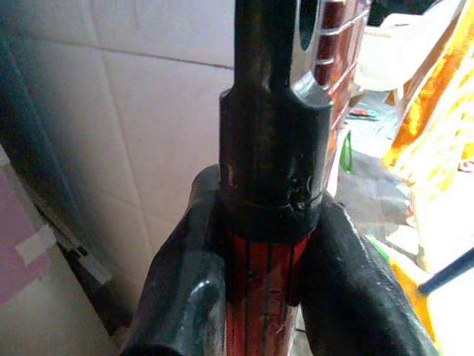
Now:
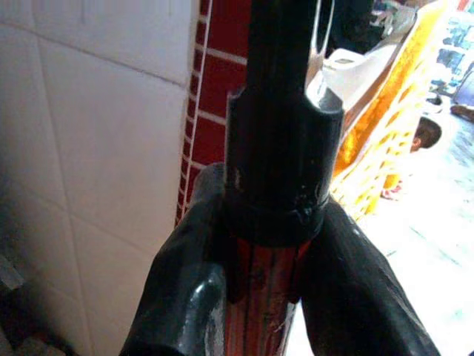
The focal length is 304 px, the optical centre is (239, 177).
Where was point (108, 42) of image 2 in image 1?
[161, 41]
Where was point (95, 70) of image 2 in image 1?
[152, 71]
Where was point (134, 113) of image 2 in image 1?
[191, 106]
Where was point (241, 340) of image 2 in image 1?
on the gripper
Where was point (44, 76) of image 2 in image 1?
[108, 84]
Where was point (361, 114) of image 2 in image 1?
[426, 79]
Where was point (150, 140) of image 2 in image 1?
[209, 130]
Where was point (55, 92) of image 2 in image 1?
[119, 98]
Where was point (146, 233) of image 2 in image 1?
hidden
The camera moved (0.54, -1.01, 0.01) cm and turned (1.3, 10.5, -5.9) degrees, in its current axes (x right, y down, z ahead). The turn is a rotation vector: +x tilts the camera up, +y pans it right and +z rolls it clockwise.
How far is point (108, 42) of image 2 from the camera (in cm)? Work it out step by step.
Same point in image 1: (161, 41)
Lens distortion: small
With the camera's turn undone = (161, 41) rotated by (-1.3, -10.5, 5.9) degrees = (115, 30)
Disparity in y = 30 - 42 = -12 px
Pixels from centre = 30 - 177 = -147 px
Depth = (focal length · move down - pixels from centre · move ahead) / disparity = (304 · (-1.01) - (-147) · 0.01) / (-12) = (-307.04 - (-1.47)) / (-12) = -305.57 / (-12) = 25.5 cm
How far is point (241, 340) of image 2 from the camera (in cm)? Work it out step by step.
Same point in image 1: it moves with the camera, so can't triangulate
Depth by eye ≈ 8.6 cm
